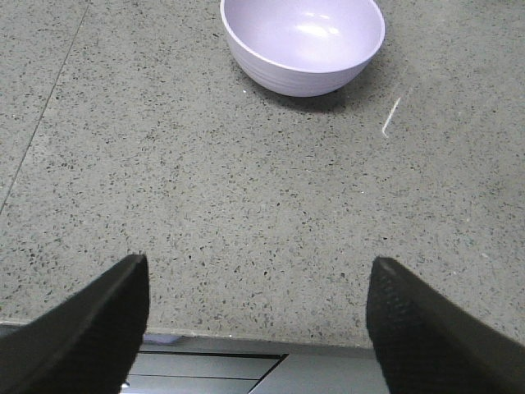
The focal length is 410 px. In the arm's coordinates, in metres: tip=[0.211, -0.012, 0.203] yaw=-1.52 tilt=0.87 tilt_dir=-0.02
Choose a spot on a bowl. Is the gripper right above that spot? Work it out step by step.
Bowl: pixel (303, 42)
Going straight down, the gripper lands at: (235, 348)
Gap right in the picture ≈ 0.053 m
Gap up in the picture ≈ 0.270 m
Picture right, in the arm's axes = (cos(yaw), sin(yaw)) = (cos(-1.52), sin(-1.52)) = (0.051, -0.999)
Picture up, in the arm's axes = (-sin(yaw), cos(yaw)) = (0.999, 0.051)
Move = gap right × picture right + gap up × picture up = 0.053 × (0.051, -0.999) + 0.270 × (0.999, 0.051) = (0.272, -0.039) m
Goal = tip + move = (0.211, -0.012) + (0.272, -0.039) = (0.483, -0.051) m
Length of the move = √(0.272² + (-0.039)²) = 0.275 m
Lined up (within 0.02 m)? 0.275 ≥ 0.02, so no
